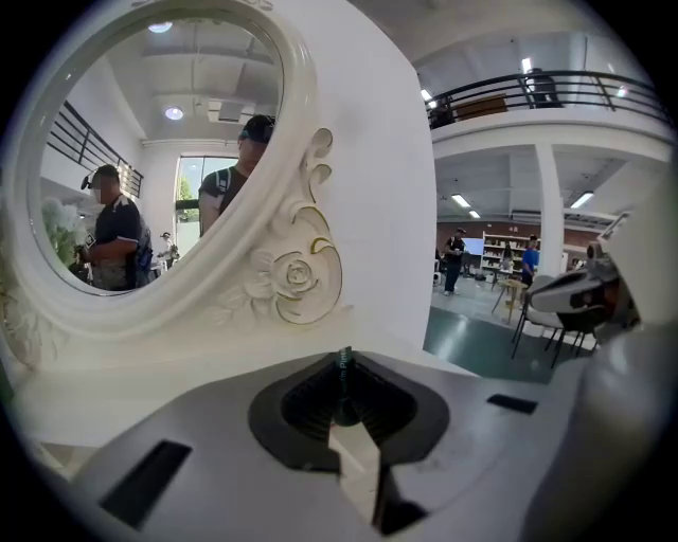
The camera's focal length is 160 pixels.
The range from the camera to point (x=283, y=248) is 20.5 cm.
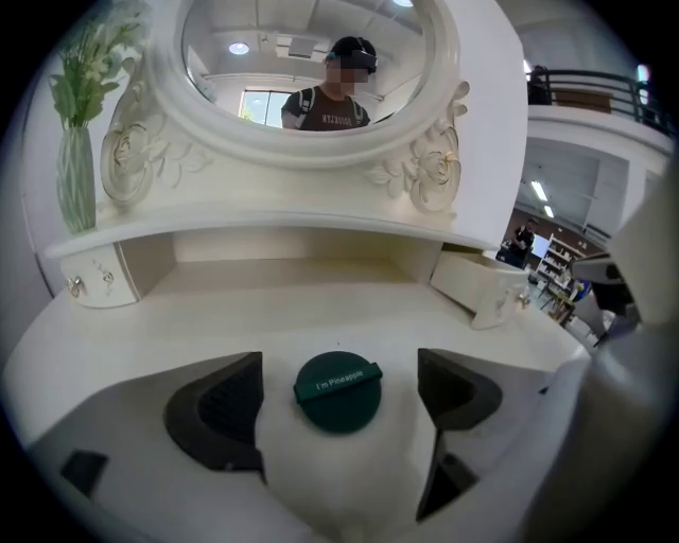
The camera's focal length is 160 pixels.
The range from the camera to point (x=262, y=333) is 12.1 cm.
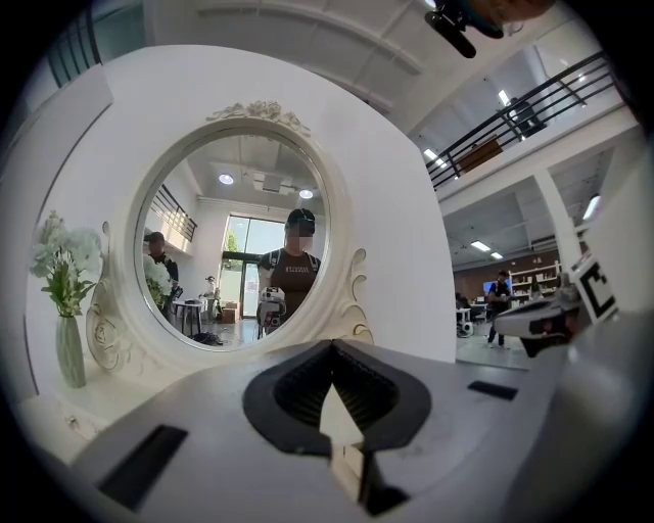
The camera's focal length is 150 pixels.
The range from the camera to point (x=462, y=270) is 422.9 cm.
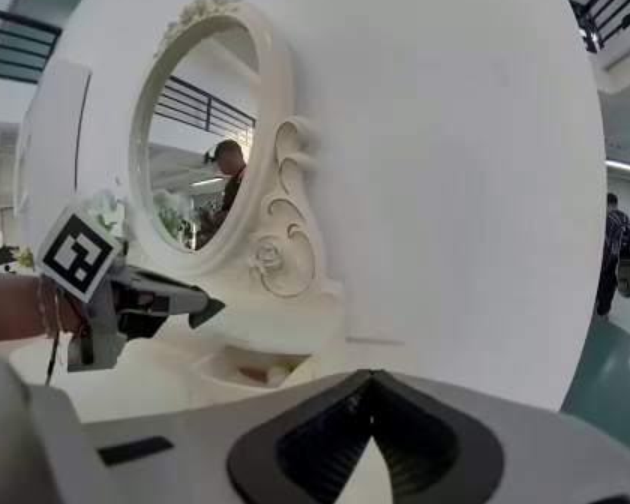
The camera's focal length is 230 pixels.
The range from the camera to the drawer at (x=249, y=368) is 34.5 cm.
